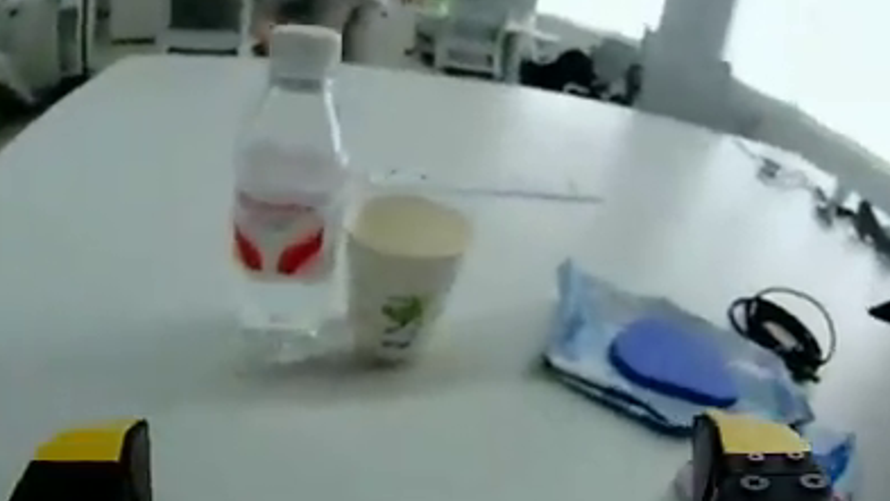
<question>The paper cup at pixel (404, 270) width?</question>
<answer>0.059 meters, roughly.</answer>
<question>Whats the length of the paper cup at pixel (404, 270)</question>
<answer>Best guess, 0.099 meters.</answer>
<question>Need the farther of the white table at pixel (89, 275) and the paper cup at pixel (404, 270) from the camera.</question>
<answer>I'd go with the white table.</answer>
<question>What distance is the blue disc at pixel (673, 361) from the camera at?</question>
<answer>Somewhere near 0.293 meters.</answer>
